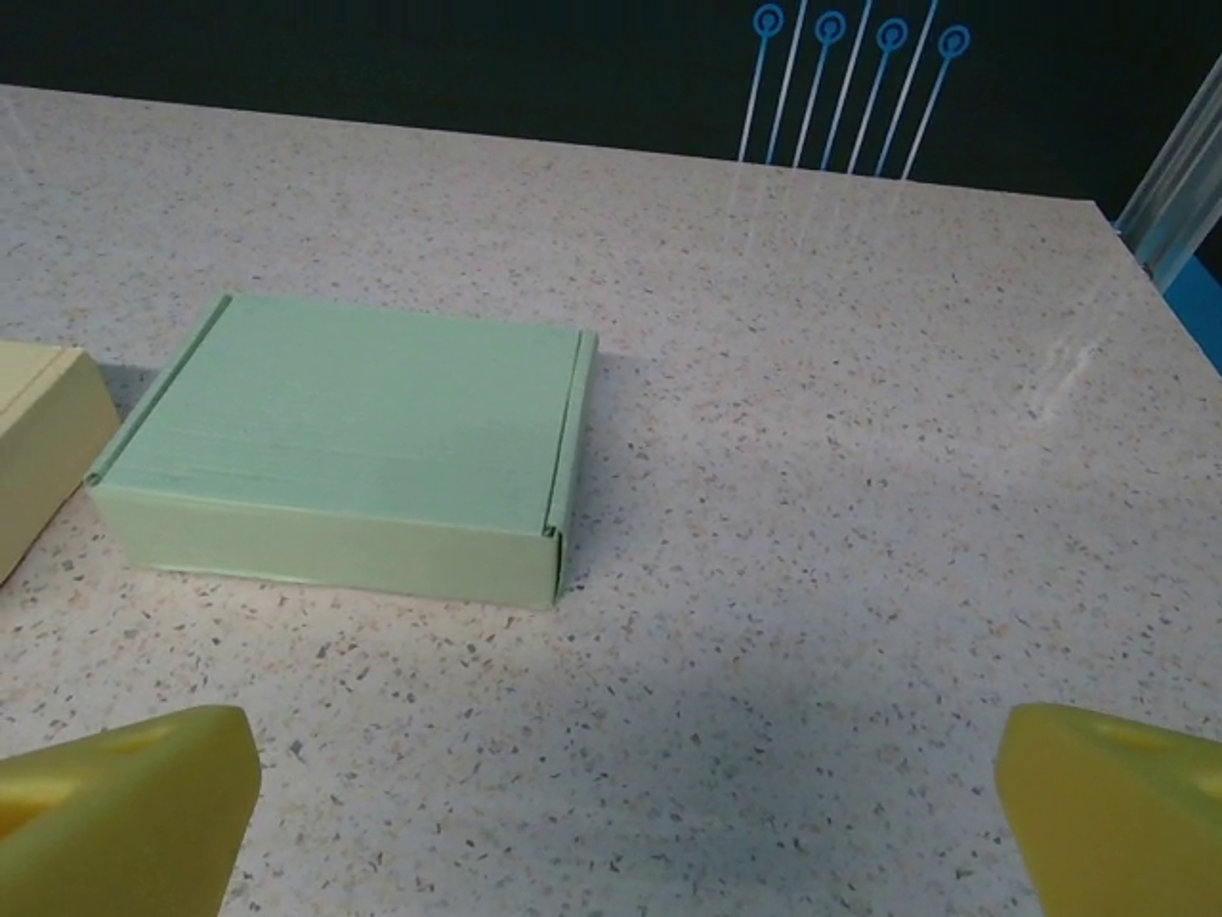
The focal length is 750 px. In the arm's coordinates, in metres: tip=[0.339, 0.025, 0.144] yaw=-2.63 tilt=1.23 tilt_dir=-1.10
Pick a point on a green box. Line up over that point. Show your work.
Green box: at (354, 449)
Going straight down, the gripper lands: below the image
Error right in the image ≈ -0.080 m
Error up in the image ≈ 0.135 m
Image right, in the arm's axes = (cos(yaw), sin(yaw)) = (cos(-2.63), sin(-2.63)) = (-0.872, -0.490)
Image up, in the arm's axes = (-sin(yaw), cos(yaw)) = (0.490, -0.872)
Move = error right * image right + error up * image up = -0.080 * (-0.872, -0.490) + 0.135 * (0.490, -0.872) = (0.136, -0.079) m
New position = tip + move = (0.339, 0.025) + (0.136, -0.079) = (0.475, -0.054) m
Distance to move = sqrt(0.136^2 + (-0.079)^2) = 0.157 m
Lined up already (within 0.02 m)? 0.157 >= 0.02, so no
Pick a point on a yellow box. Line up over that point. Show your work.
Yellow box: at (39, 449)
Going straight down, the gripper lands: below the image
Error right in the image ≈ -0.192 m
Error up in the image ≈ 0.142 m
Image right, in the arm's axes = (cos(yaw), sin(yaw)) = (cos(-2.63), sin(-2.63)) = (-0.872, -0.490)
Image up, in the arm's axes = (-sin(yaw), cos(yaw)) = (0.490, -0.872)
Move = error right * image right + error up * image up = -0.192 * (-0.872, -0.490) + 0.142 * (0.490, -0.872) = (0.237, -0.030) m
New position = tip + move = (0.339, 0.025) + (0.237, -0.030) = (0.576, -0.005) m
Distance to move = sqrt(0.237^2 + (-0.030)^2) = 0.239 m
Lined up already (within 0.02 m)? 0.239 >= 0.02, so no
